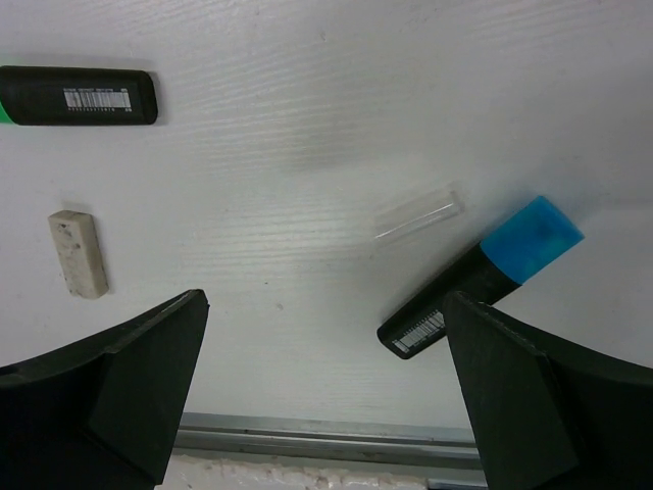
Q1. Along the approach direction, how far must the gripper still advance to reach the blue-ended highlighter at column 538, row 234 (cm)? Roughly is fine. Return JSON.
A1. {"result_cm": 3}

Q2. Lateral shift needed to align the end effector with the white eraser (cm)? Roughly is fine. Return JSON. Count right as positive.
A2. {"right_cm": -14}

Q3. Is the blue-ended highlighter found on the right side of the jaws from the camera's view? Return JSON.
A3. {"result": true}

